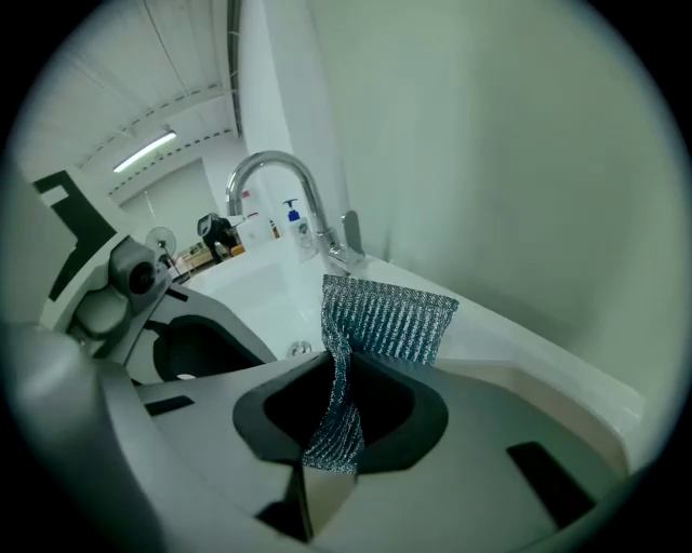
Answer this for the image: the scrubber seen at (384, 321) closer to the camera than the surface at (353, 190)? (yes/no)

yes

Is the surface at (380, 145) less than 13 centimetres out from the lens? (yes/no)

no

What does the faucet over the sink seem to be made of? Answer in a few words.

Shiny chrome metal

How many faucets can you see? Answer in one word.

One

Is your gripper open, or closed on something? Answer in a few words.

Closed on a cloth

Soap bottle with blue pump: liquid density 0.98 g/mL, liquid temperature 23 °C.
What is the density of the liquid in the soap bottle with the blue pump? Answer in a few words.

0.98 g/mL

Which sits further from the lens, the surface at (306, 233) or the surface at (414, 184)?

the surface at (306, 233)

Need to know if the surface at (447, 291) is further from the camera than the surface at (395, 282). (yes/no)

no

